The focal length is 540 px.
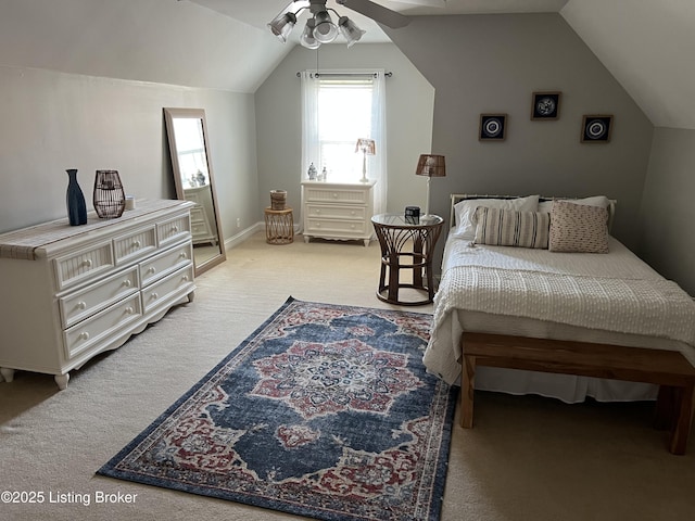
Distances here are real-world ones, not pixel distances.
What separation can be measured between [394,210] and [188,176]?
2.63m

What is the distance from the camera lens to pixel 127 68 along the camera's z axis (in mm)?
4062

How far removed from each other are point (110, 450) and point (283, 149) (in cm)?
481

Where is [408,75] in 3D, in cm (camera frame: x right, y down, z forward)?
(71, -213, 620)

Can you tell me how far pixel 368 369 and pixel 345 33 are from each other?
2.09 metres

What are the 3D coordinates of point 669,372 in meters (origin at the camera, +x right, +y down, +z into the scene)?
(1.50, 0.52, 2.50)

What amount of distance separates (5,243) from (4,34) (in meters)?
1.13

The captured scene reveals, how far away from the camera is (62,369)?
301 centimetres

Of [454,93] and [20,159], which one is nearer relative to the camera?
[20,159]

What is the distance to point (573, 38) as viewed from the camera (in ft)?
14.1

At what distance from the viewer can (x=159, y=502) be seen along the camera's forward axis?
220cm

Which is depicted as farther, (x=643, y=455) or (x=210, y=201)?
(x=210, y=201)

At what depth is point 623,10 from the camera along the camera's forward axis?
3.17 meters

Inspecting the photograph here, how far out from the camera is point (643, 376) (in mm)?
2537

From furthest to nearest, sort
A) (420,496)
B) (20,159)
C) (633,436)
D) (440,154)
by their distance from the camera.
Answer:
1. (440,154)
2. (20,159)
3. (633,436)
4. (420,496)

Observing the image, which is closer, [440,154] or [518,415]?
[518,415]

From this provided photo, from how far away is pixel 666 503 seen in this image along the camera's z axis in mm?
2229

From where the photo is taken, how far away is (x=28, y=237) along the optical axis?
9.96ft

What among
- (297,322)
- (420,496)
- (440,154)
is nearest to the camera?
(420,496)

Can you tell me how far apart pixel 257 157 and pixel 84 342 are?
410 cm

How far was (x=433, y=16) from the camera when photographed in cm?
441

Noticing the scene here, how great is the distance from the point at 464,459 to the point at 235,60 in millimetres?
4446

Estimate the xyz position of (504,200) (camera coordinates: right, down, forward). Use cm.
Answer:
(128, -49, 438)
